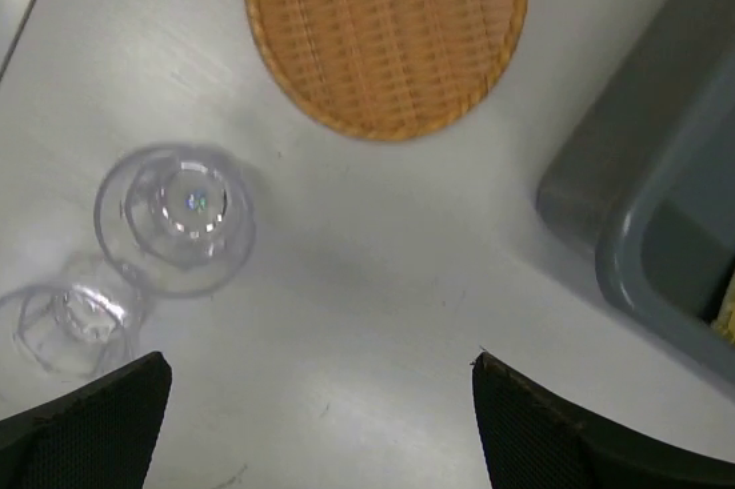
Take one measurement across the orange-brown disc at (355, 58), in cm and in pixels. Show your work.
Physical size: about 16.7 cm
Edge pixels: (263, 58), (510, 58)
Apparent size = 510 - 263 = 247 px
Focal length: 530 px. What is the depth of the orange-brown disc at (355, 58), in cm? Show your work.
Depth = focal length * physical size / apparent size = 530 * 16.7 / 247 = 35.8 cm
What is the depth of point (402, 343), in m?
0.422
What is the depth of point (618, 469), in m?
0.072
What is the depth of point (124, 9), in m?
0.317
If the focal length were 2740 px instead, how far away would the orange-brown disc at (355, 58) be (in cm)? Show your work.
Depth = focal length * physical size / apparent size = 2740 * 16.7 / 247 = 185.3 cm
